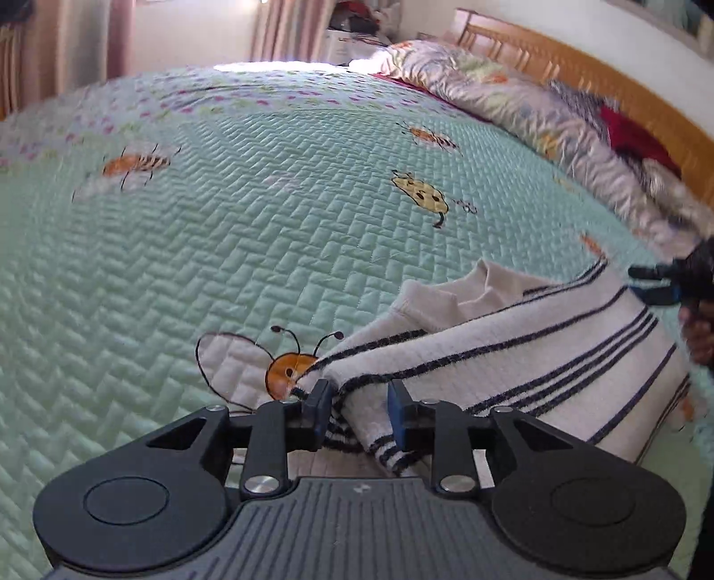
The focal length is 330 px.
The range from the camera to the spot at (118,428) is 6.0 inches.
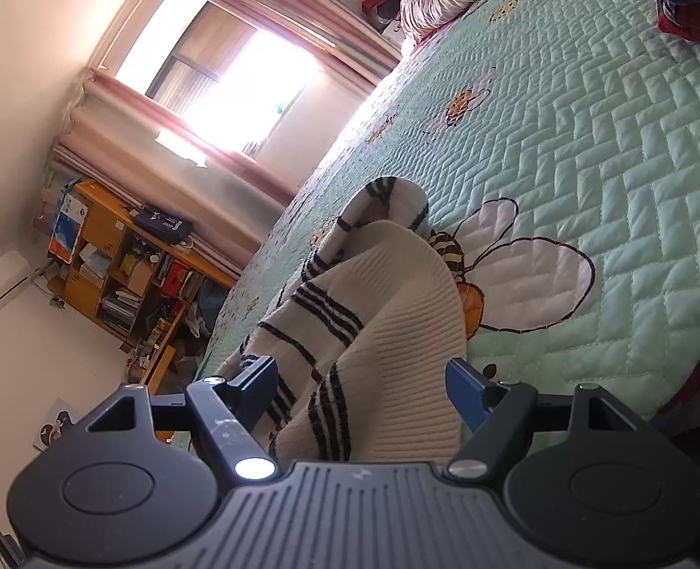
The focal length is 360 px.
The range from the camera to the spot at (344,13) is 77.1 inches.
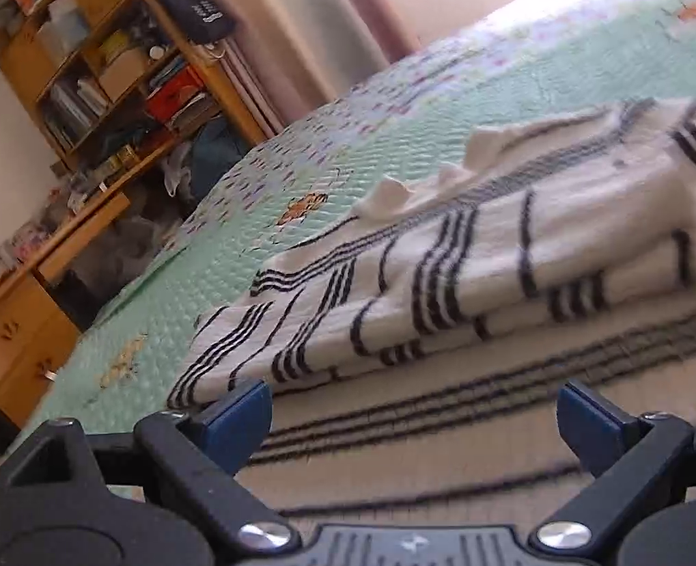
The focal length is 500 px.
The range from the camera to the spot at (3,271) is 70.6 inches.
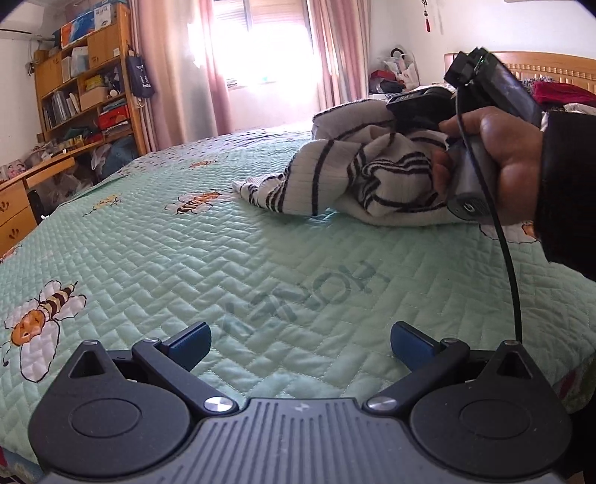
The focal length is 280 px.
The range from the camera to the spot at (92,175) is 69.8 inches.
